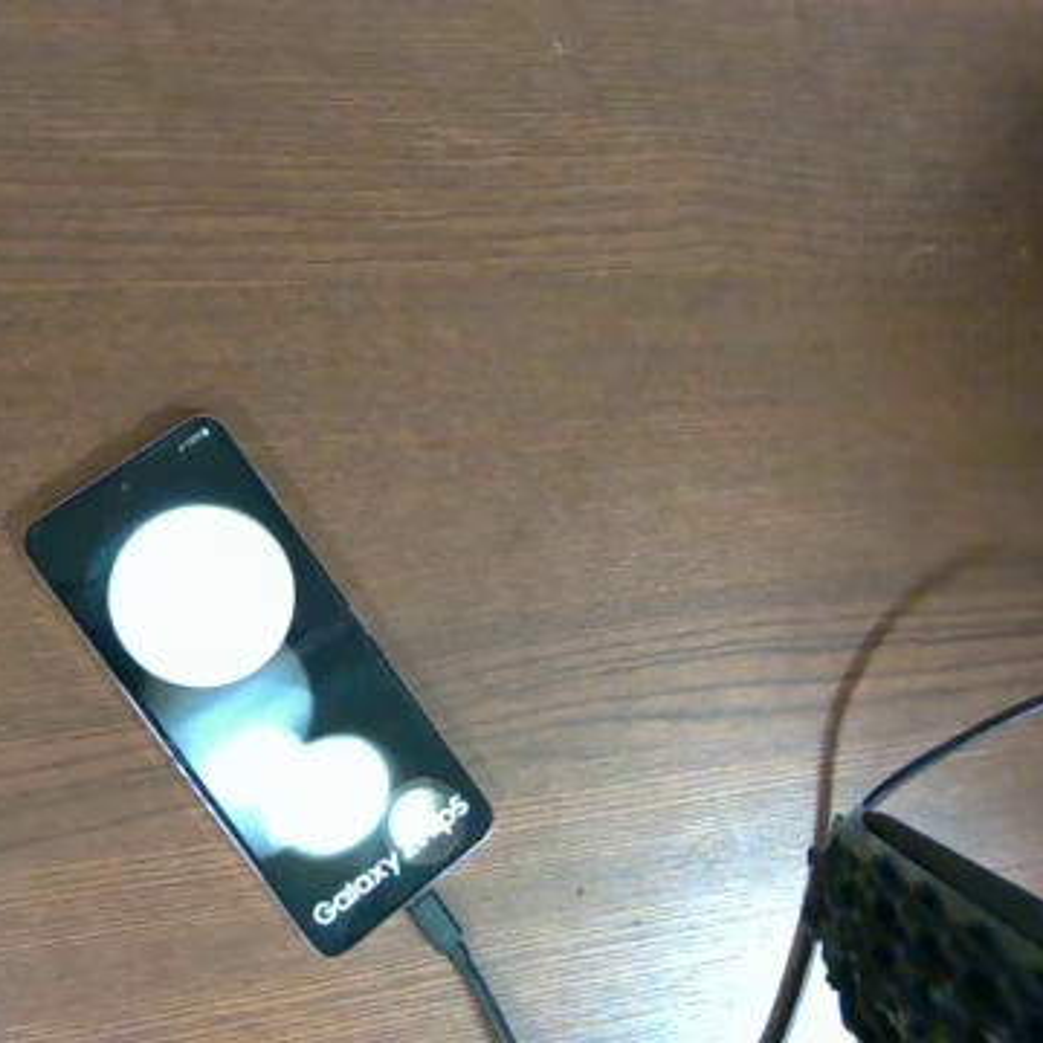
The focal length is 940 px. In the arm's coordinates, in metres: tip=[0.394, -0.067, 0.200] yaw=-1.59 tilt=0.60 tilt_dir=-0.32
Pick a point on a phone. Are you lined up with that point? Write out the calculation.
Phone: pixel (172, 554)
Where the gripper would land, going straight down: (266, 701)
Gap right in the picture ≈ -0.030 m
Gap up in the picture ≈ 0.044 m
Picture right, in the arm's axes = (cos(yaw), sin(yaw)) = (cos(-1.59), sin(-1.59)) = (-0.019, -1.000)
Picture up, in the arm's axes = (-sin(yaw), cos(yaw)) = (1.000, -0.019)
Move = gap right × picture right + gap up × picture up = -0.030 × (-0.019, -1.000) + 0.044 × (1.000, -0.019) = (0.045, 0.029) m
Target = tip + move = (0.394, -0.067) + (0.045, 0.029) = (0.439, -0.038) m
Distance to move = √(0.045² + 0.029²) = 0.054 m
Lined up (within 0.02 m)? 0.054 ≥ 0.02, so no
